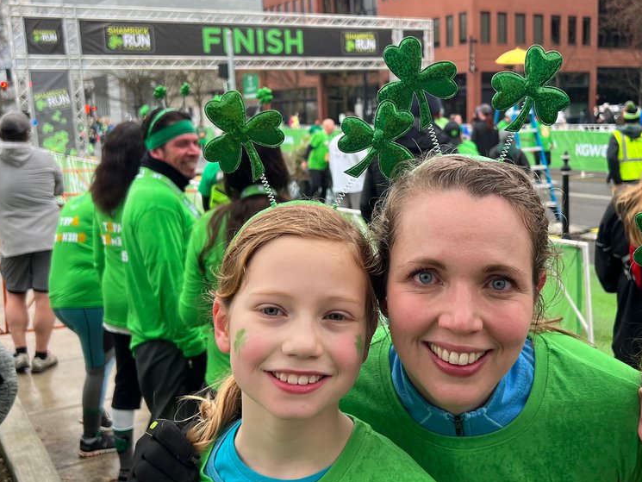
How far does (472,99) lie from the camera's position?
1624 inches

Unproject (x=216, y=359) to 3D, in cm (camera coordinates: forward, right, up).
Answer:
(306, -43, -50)

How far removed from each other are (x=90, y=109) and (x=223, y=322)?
37740 mm

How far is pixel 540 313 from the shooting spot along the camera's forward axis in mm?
1686

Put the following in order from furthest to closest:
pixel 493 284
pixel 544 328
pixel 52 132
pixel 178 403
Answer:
pixel 52 132 > pixel 178 403 > pixel 544 328 > pixel 493 284

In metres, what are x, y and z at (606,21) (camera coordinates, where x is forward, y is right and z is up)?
(44.44, 18.52, 14.30)

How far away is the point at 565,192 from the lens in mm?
10059

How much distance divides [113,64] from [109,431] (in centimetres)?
1827

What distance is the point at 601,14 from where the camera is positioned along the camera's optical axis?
4507cm

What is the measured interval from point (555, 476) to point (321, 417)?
503 millimetres

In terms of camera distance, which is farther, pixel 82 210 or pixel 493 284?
pixel 82 210

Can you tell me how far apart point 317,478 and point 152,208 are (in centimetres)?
224

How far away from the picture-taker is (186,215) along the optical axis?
3563 millimetres

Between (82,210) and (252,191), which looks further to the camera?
(82,210)

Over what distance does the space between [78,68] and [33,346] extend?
47.7ft

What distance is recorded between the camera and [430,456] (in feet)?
4.85

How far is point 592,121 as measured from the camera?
41.2 meters

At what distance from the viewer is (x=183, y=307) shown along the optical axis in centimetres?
318

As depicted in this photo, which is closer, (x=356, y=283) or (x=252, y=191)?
(x=356, y=283)

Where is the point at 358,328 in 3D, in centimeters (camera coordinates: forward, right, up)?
(141, 8, -17)

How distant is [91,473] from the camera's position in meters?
4.41

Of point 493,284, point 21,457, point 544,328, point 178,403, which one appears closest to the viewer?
point 493,284

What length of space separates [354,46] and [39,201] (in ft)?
66.1
